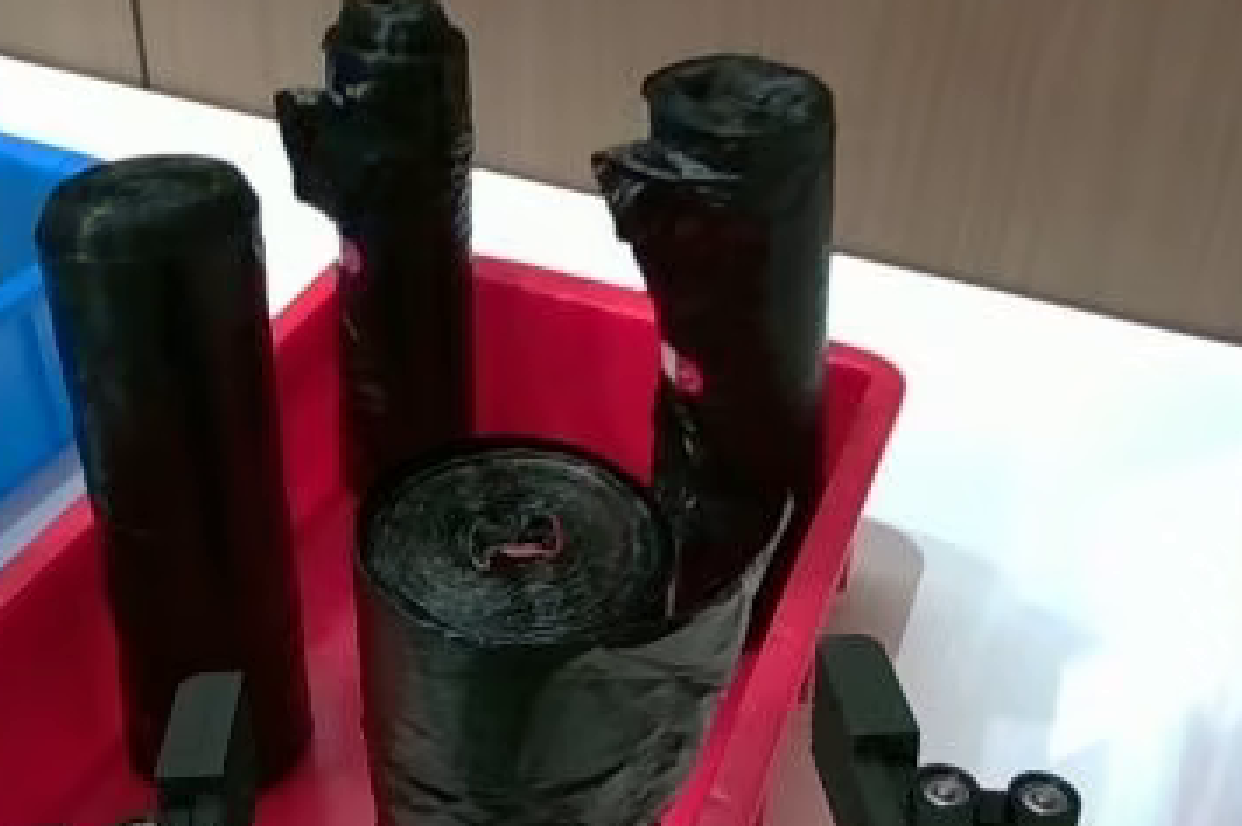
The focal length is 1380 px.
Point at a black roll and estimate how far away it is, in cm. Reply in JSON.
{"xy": [152, 253], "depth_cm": 26.8}
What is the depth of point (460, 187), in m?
0.39
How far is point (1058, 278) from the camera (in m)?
0.55
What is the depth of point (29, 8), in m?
0.74
